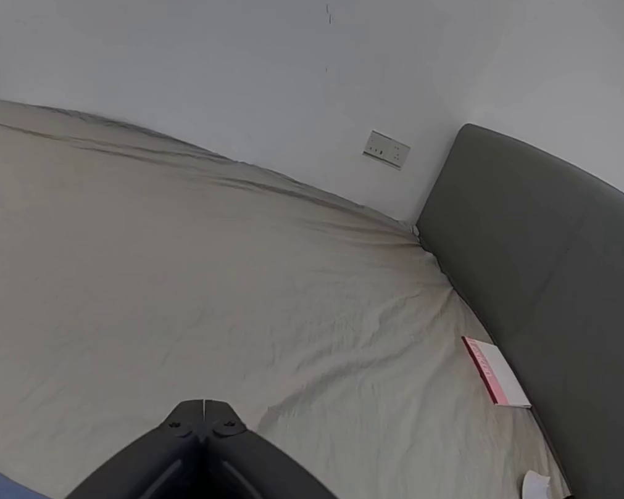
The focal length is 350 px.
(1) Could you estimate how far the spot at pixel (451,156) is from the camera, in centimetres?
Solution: Depth: 135 cm.
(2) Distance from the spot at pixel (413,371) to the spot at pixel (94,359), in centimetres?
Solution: Roughly 54 cm in a straight line.
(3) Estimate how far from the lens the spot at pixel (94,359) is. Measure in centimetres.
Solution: Depth: 35 cm.
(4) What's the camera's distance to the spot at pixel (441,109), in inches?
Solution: Depth: 52 in.
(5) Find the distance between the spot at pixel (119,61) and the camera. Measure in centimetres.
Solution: Maybe 106 cm.
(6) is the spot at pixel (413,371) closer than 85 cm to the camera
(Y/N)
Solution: Y
